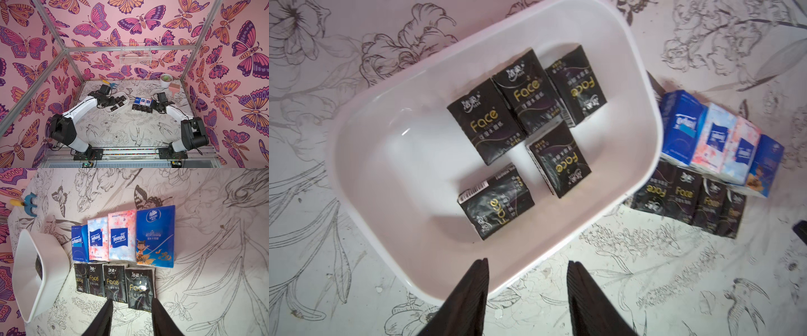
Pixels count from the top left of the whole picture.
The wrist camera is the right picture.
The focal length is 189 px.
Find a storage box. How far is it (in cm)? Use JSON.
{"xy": [391, 162], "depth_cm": 18.0}
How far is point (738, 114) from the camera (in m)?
0.28
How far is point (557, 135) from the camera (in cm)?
19.0
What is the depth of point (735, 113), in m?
0.28
